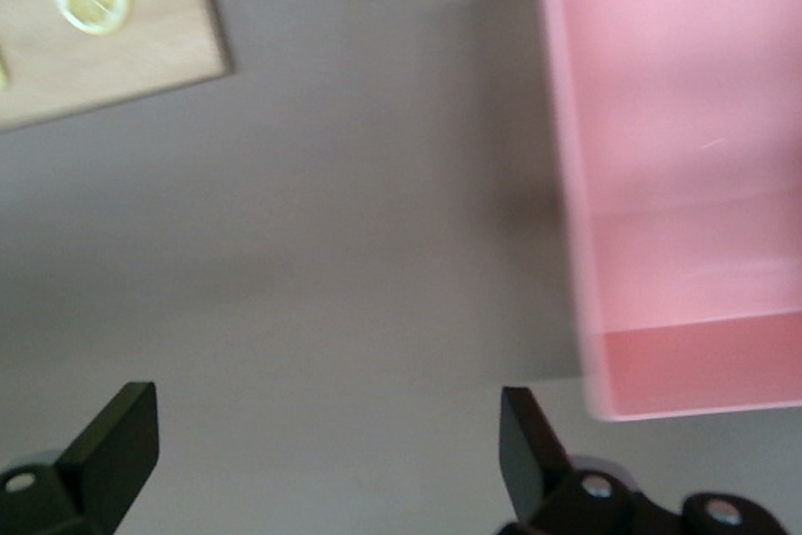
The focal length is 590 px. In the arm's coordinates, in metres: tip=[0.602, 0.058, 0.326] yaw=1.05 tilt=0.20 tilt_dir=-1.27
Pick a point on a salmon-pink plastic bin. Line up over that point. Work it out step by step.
Salmon-pink plastic bin: at (698, 32)
Going straight down, the gripper lands at: (410, 154)
Offset right in the picture ≈ 0.210 m
Offset up in the picture ≈ 0.094 m
Picture right, in the arm's axes = (cos(yaw), sin(yaw)) = (cos(1.05), sin(1.05)) = (0.498, 0.867)
Picture up, in the arm's axes = (-sin(yaw), cos(yaw)) = (-0.867, 0.498)
Move = offset right · picture right + offset up · picture up = 0.210 · (0.498, 0.867) + 0.094 · (-0.867, 0.498) = (0.023, 0.229) m
Target = tip + move = (0.602, 0.058) + (0.023, 0.229) = (0.625, 0.287) m
Distance to move = √(0.023² + 0.229²) = 0.230 m
Lined up already (within 0.02 m)? 0.230 ≥ 0.02, so no
